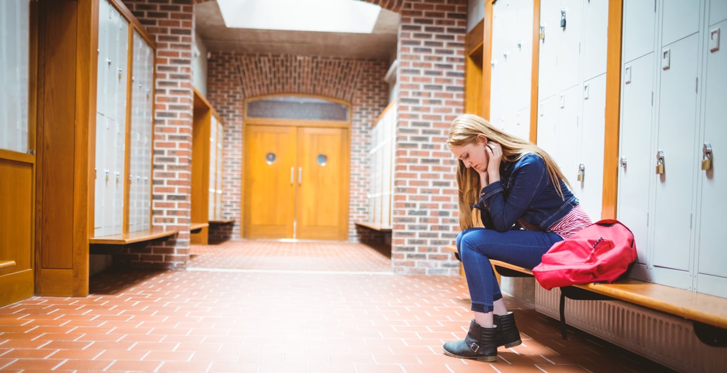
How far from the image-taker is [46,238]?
351cm

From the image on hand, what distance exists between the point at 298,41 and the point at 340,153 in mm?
2322

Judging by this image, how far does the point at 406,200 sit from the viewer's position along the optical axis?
17.4 ft

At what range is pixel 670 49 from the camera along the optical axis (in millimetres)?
2125

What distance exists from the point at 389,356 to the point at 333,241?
7.17m

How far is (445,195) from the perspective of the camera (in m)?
5.34

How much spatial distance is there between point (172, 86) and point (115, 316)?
9.31ft

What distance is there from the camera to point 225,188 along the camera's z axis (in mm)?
9406

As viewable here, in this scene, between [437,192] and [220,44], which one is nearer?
[437,192]

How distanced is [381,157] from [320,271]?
3.30 metres

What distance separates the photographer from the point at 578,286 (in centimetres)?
207

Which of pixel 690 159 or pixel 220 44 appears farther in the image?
pixel 220 44

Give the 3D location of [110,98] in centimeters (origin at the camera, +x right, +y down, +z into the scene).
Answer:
(-206, -72, 411)

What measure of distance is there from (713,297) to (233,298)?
292 cm

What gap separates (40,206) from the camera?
3490 millimetres

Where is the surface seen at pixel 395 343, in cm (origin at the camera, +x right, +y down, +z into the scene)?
(16, 80, 258)

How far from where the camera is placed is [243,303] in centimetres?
351

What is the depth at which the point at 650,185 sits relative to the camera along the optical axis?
2.22 metres

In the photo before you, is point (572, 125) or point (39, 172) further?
point (39, 172)

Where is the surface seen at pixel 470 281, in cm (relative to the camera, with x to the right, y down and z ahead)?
(50, 44, 234)

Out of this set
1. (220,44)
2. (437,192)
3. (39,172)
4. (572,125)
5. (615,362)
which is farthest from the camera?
(220,44)

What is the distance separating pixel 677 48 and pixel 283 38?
693 centimetres

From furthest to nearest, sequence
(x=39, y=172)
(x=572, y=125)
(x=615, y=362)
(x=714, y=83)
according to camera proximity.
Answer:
1. (x=39, y=172)
2. (x=572, y=125)
3. (x=615, y=362)
4. (x=714, y=83)
